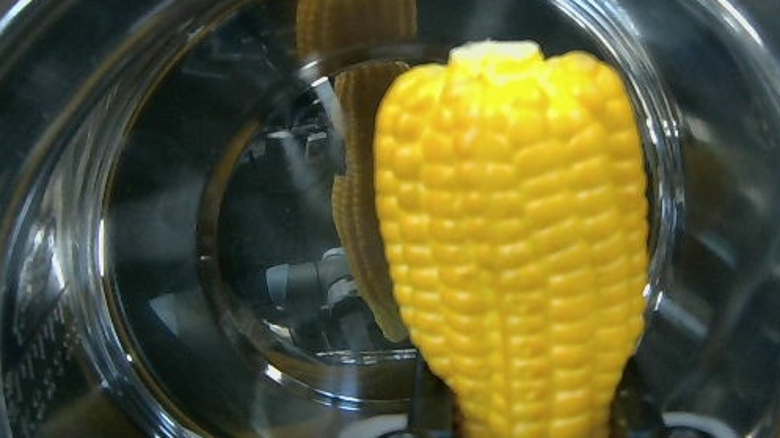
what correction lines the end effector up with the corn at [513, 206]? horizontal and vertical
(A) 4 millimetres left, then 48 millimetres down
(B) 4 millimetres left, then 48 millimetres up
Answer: B
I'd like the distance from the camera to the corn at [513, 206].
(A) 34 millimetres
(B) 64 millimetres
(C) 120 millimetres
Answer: C
